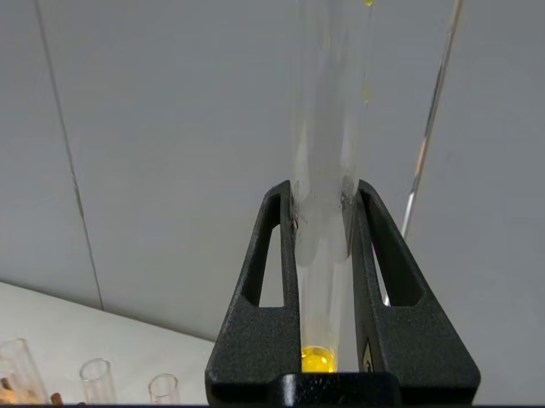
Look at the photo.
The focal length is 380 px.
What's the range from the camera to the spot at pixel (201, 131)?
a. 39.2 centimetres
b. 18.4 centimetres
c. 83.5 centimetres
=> a
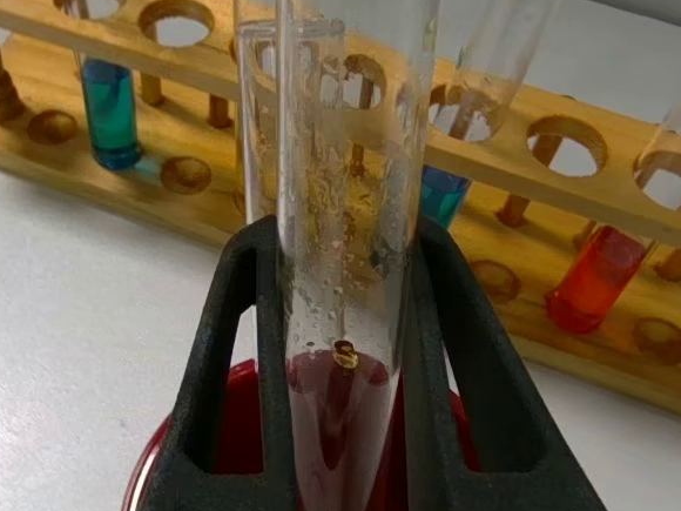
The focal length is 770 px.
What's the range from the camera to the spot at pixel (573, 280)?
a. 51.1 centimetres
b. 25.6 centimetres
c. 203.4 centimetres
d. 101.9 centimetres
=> b
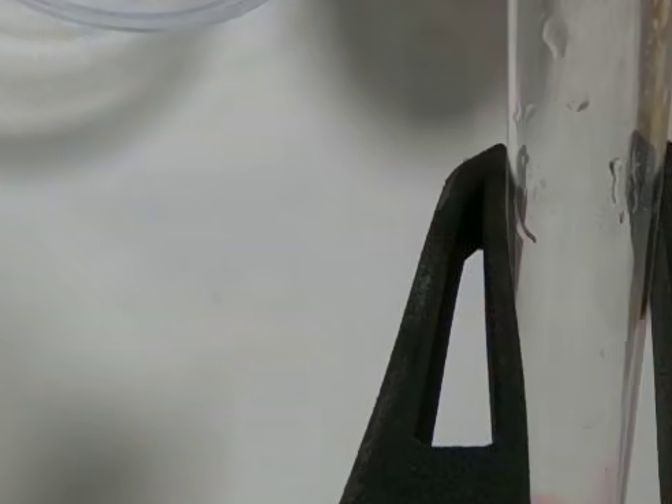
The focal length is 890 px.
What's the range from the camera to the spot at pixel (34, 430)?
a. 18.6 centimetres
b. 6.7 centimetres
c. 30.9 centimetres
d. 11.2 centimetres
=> a
